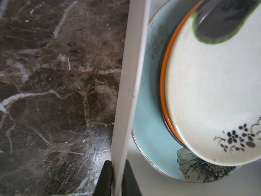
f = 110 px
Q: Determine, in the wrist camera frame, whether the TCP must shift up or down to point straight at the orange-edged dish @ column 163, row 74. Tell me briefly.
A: Up, toward the orange-edged dish @ column 163, row 74.
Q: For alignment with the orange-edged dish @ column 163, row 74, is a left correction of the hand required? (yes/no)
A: No.
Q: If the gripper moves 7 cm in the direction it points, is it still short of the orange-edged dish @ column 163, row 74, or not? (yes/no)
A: No.
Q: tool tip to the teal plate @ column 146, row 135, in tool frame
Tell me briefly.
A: Move 3.5 cm right, 0.1 cm up and 3.6 cm forward.
